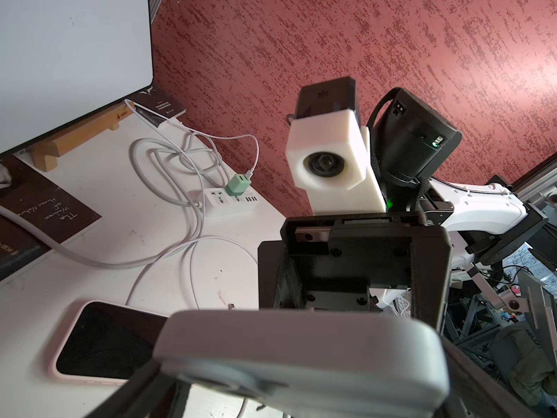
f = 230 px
Are the gripper fingertips closer than 90 cm to the large book near (46, 203)?
A: No
B: Yes

B

How much does the wrist need to advance for the fingertips to be even with the wooden stand near (64, 141)?
A: 15.3 cm
B: 25.3 cm
C: 9.2 cm
D: 42.0 cm

B

Are my finger tips less than 60 cm off from the white power strip near (222, 205)?
A: Yes
B: No

A

Gripper-frame vertical error to the wooden stand near (64, 141)?
A: up: 2.1 cm
B: down: 2.1 cm

A

How far do I shift left or right to line up with the wooden stand near (64, 141)?
A: right: 32.3 cm
B: left: 32.3 cm

B

